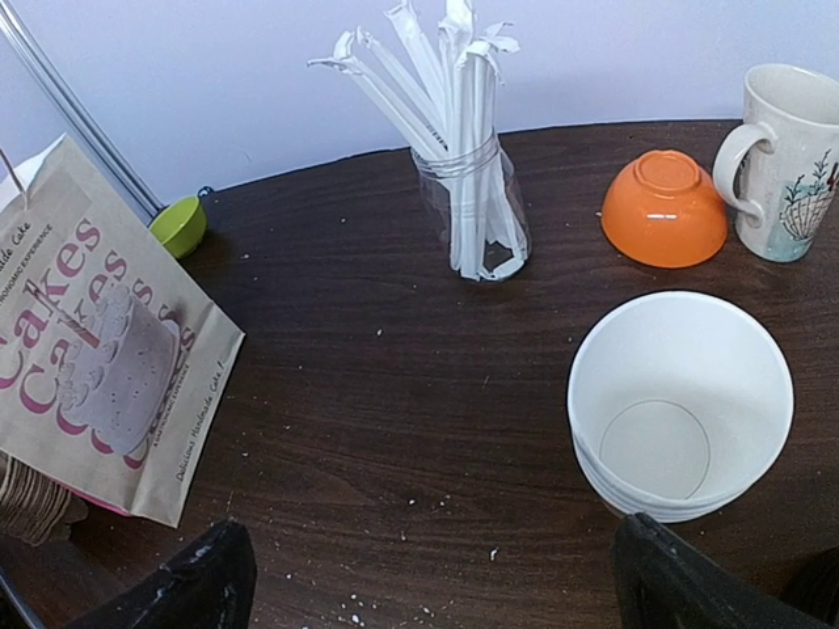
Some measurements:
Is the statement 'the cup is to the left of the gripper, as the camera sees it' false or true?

False.

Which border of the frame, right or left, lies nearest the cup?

Right.

